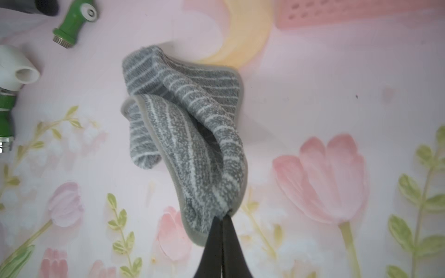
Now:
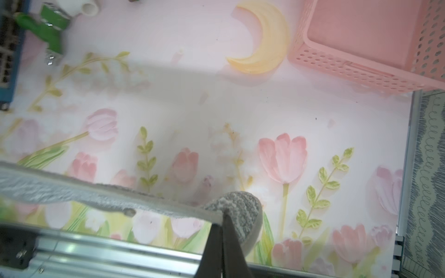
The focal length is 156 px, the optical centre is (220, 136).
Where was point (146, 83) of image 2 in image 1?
[103, 135]
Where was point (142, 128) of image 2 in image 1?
[109, 195]
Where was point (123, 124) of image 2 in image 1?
[87, 197]
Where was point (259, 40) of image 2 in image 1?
[227, 21]
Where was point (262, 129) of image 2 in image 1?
[272, 143]
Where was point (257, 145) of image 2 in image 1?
[272, 171]
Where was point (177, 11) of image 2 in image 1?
[118, 34]
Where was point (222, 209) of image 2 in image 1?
moved
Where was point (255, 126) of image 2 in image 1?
[259, 143]
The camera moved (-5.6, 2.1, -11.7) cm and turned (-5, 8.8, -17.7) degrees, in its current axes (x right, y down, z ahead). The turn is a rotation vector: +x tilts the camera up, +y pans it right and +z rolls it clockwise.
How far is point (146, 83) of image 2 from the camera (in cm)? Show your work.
Same point in image 1: (103, 135)
Lens distortion: small
Without the rotation = (103, 135) rotated by (5, -8.8, 17.7) degrees = (68, 75)
Disparity in x = 68 - 146 = -78 px
Pixels from centre = 68 - 220 = -152 px
Depth = (focal length * move right - pixels from centre * move ahead) / disparity = (156 * (-5.6) - (-152) * (-11.7)) / (-78) = (-873.6 - 1778.4) / (-78) = -2652 / (-78) = 34.0 cm
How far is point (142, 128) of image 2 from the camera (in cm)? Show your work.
Same point in image 1: (109, 195)
Lens distortion: small
Without the rotation = (109, 195) rotated by (5, -8.8, 17.7) degrees = (58, 143)
Disparity in x = 58 - 142 = -84 px
Pixels from centre = 58 - 220 = -162 px
Depth = (focal length * move right - pixels from centre * move ahead) / disparity = (156 * (-5.6) - (-162) * (-11.7)) / (-84) = (-873.6 - 1895.4) / (-84) = -2769 / (-84) = 33.0 cm
